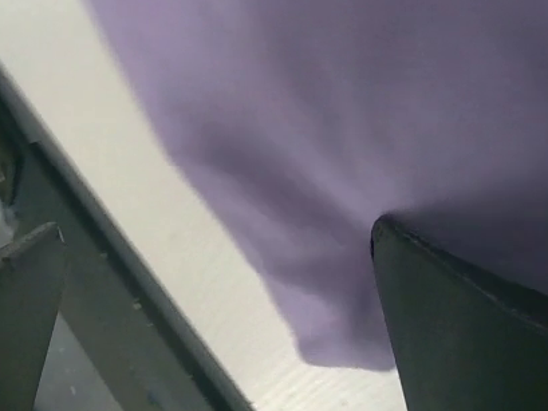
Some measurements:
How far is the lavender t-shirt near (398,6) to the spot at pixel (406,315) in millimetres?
Just about 87 mm.
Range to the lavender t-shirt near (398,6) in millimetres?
I'd say 155 mm.
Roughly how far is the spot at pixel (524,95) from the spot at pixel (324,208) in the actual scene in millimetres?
81 mm or so.
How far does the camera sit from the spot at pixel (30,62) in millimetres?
Close to 306 mm.
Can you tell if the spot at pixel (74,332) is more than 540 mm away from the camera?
no
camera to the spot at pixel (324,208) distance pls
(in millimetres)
Roughly 204 mm.
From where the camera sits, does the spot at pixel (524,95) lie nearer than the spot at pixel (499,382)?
no
